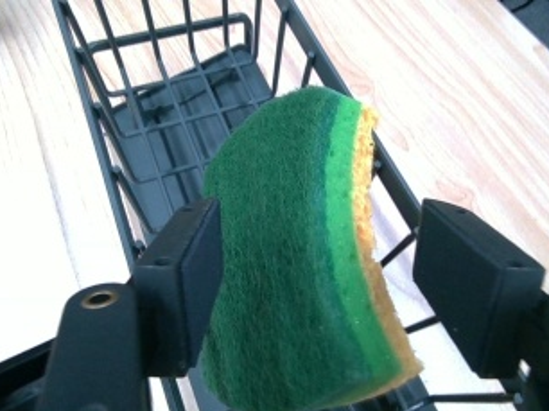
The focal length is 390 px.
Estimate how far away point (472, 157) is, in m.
0.269
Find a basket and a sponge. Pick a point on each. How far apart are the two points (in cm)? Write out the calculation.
Basket: at (183, 103), depth ≈ 22.6 cm
Sponge: at (305, 350), depth ≈ 10.5 cm
Offset across the image ≈ 12.1 cm
Depth offset = 22.6 − 10.5 = 12.1 cm
Straight-line distance = √(offset across the image² + depth offset²) = √(12.1² + 12.1²) = 17.1 cm
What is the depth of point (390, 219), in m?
0.241
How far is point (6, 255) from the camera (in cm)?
20.3
